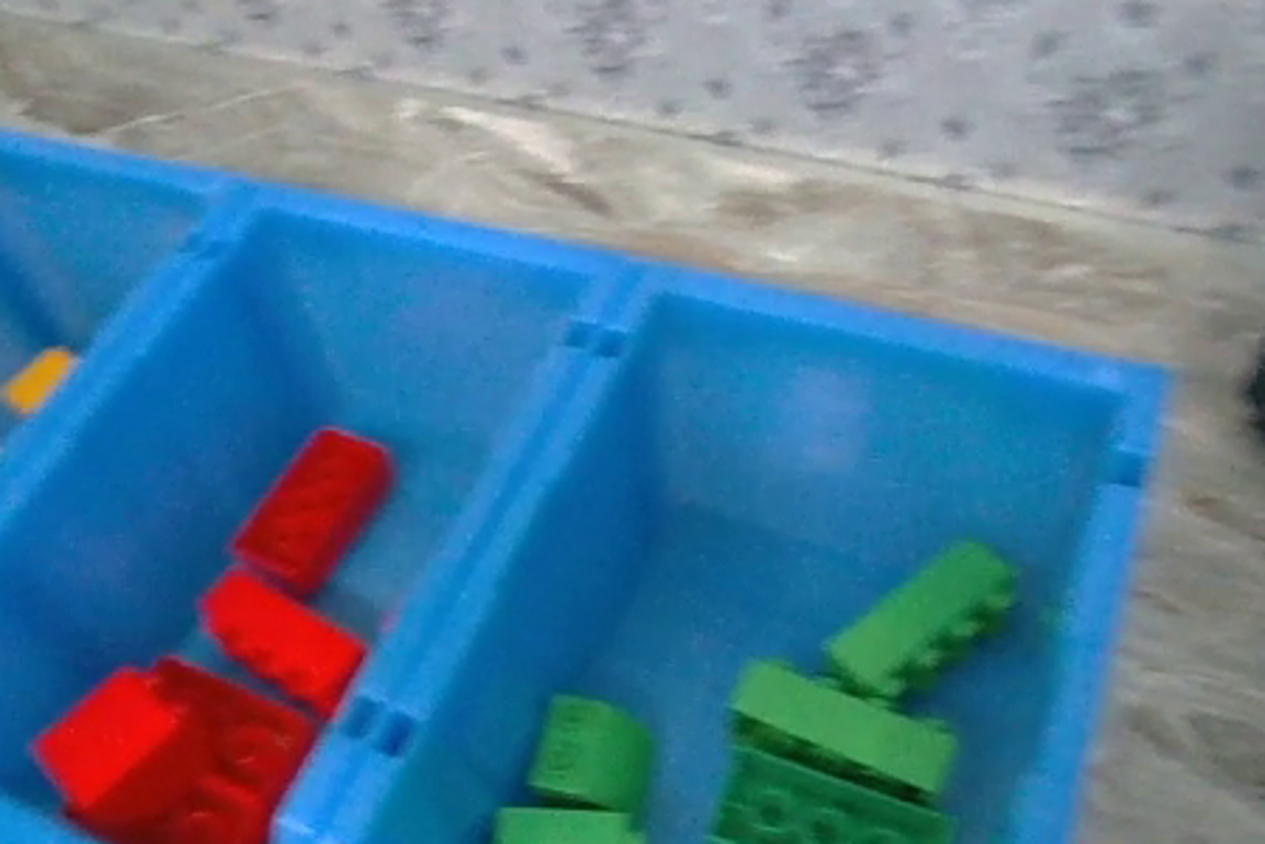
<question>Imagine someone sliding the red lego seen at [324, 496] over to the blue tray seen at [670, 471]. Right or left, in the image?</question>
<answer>Right.</answer>
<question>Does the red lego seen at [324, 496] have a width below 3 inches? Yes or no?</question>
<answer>Yes.</answer>
